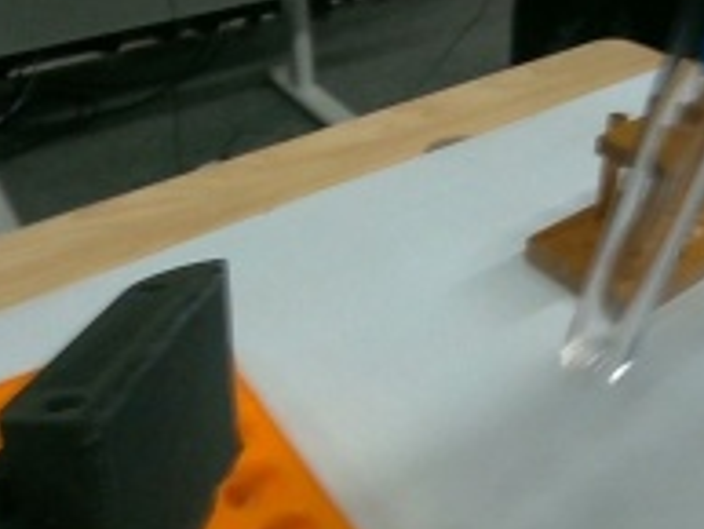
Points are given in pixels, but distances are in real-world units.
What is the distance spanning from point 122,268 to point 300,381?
0.416ft

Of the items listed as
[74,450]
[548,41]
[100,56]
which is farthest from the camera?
[100,56]

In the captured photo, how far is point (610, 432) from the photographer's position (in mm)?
308

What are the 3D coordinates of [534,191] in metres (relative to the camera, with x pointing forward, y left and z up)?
(0.455, -0.107, 0.042)

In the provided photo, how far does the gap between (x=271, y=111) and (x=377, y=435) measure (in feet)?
5.63

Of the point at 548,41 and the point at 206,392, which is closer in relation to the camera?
the point at 206,392

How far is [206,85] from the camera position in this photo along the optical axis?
6.819 ft

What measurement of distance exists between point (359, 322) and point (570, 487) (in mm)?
126

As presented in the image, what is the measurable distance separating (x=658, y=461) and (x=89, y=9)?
5.396 ft

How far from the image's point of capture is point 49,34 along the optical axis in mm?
1670

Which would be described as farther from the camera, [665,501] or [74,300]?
[74,300]

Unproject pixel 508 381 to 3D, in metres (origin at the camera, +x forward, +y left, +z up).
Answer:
(0.333, -0.068, -0.050)

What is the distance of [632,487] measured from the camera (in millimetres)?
286

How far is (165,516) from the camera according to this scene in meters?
0.08

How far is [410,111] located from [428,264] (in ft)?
0.70

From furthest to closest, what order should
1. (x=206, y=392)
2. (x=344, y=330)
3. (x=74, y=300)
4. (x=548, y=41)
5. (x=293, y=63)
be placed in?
(x=293, y=63) → (x=548, y=41) → (x=74, y=300) → (x=344, y=330) → (x=206, y=392)

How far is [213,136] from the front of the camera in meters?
1.86

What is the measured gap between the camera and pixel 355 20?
2.43 meters

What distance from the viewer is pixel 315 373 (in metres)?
0.34

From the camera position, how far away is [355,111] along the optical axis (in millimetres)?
1952

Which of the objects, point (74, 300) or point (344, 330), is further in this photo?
point (74, 300)

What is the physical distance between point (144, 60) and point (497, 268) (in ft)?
6.52

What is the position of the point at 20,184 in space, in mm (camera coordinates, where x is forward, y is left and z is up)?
(1718, 678, 164)
